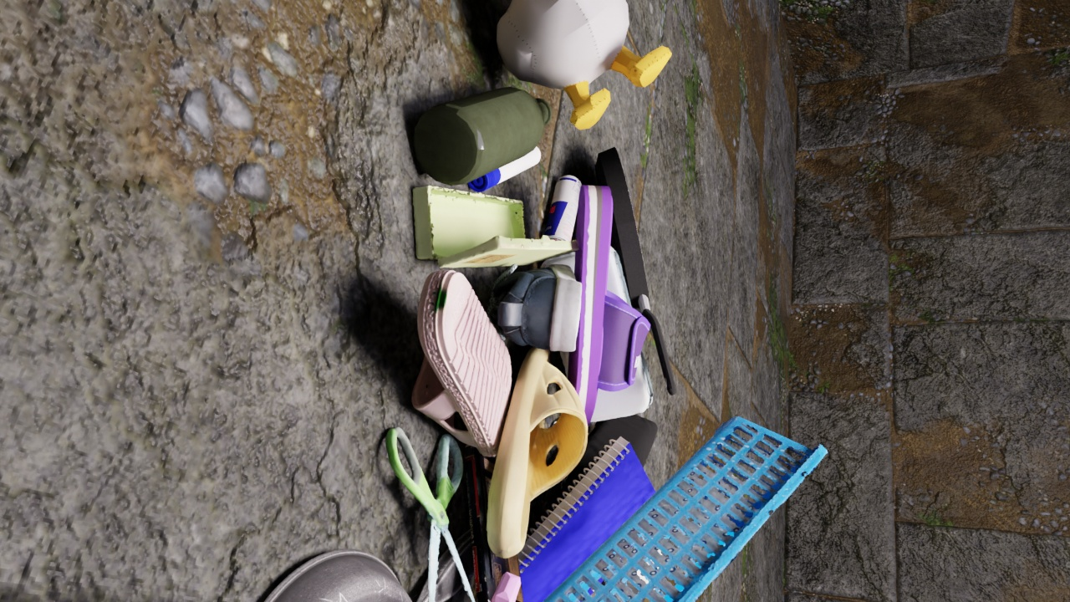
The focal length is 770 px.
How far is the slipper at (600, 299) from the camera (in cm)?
83.3
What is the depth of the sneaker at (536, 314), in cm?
77.7
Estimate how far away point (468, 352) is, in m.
0.637
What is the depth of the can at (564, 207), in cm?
93.0
